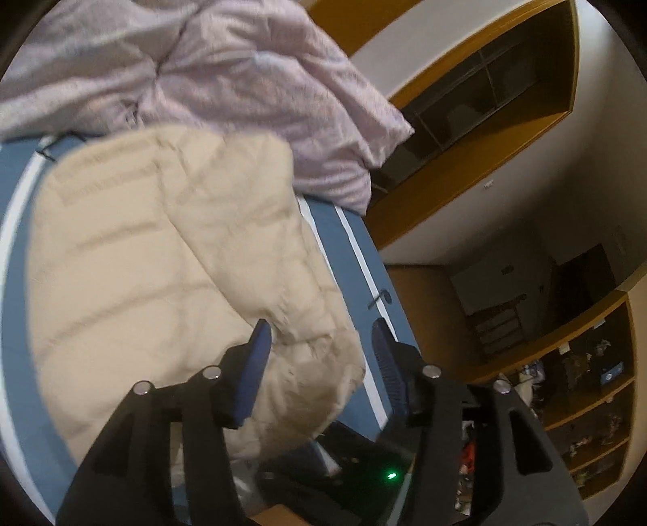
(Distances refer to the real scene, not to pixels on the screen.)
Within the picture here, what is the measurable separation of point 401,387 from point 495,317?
4474 mm

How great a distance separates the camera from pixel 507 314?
127.58 inches

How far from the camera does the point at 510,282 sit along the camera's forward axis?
3.383 meters

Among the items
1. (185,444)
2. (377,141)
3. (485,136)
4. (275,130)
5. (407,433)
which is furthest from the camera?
(485,136)

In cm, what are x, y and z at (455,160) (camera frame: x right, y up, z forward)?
(86.0, 66.6, 134.9)

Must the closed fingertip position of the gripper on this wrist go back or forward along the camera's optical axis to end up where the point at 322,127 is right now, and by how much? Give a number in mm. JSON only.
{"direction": "forward", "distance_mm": 277}

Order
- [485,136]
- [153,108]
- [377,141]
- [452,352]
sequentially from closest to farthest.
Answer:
[153,108] < [377,141] < [485,136] < [452,352]

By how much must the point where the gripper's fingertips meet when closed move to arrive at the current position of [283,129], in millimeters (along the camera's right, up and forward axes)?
(-68, 269, 256)

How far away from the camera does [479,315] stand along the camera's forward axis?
140.38 inches

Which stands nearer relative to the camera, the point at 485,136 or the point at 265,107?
the point at 265,107

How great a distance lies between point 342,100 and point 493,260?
4.411 m

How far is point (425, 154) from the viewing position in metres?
1.426

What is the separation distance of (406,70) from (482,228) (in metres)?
2.509

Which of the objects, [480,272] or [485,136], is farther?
[480,272]

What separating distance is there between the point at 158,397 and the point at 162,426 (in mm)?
10

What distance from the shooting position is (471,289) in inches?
154.08

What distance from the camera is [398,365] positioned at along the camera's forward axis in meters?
0.081

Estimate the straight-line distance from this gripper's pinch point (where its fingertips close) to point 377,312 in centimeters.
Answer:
40.0

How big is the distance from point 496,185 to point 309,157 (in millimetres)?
1634

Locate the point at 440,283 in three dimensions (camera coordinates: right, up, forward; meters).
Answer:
(1.819, -0.306, 3.539)

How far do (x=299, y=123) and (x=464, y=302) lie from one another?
4.558 m

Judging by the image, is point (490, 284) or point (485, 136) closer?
point (485, 136)

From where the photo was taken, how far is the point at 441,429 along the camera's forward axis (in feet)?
0.163

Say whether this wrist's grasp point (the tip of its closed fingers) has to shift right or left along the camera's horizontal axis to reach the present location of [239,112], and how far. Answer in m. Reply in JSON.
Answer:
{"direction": "left", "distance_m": 0.133}

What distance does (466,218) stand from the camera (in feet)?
6.096

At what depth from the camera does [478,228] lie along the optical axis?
2355 millimetres

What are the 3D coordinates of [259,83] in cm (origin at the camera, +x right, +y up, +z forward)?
(-9.8, 28.1, 30.7)
